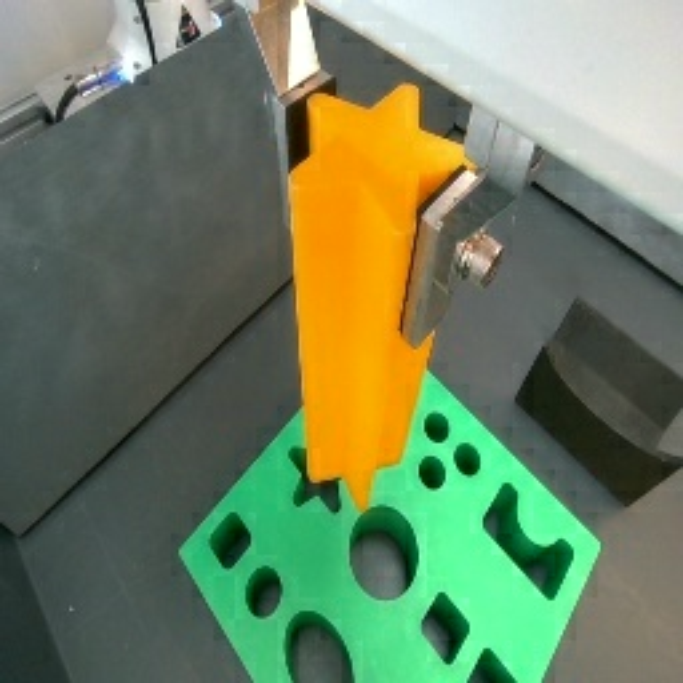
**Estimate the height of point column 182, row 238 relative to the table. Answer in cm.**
7.6 cm

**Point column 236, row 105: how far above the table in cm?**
12.2 cm

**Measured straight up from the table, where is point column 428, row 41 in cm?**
33.3 cm

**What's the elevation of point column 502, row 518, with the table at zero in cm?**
1.9 cm

